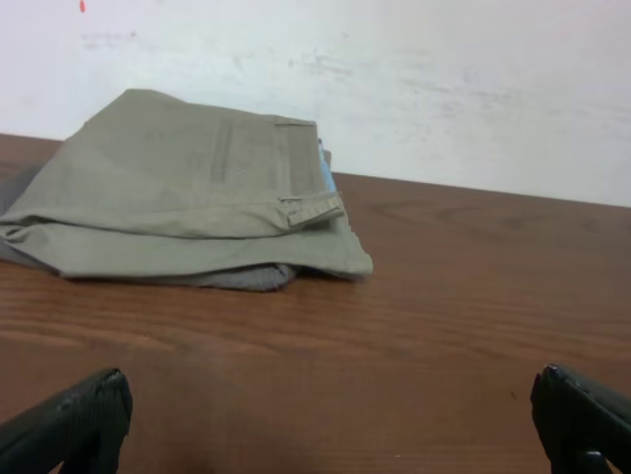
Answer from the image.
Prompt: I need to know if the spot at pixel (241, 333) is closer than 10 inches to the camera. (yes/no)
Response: no

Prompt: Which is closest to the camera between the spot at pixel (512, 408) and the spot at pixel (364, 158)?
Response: spot at pixel (512, 408)

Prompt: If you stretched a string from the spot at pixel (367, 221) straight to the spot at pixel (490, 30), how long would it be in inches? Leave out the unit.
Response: 11.4

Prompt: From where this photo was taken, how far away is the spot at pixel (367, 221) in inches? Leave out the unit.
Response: 20.2

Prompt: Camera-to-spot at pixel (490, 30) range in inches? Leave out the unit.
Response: 20.8

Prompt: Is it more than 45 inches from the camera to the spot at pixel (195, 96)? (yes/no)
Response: no

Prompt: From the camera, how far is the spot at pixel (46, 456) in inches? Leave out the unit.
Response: 2.7

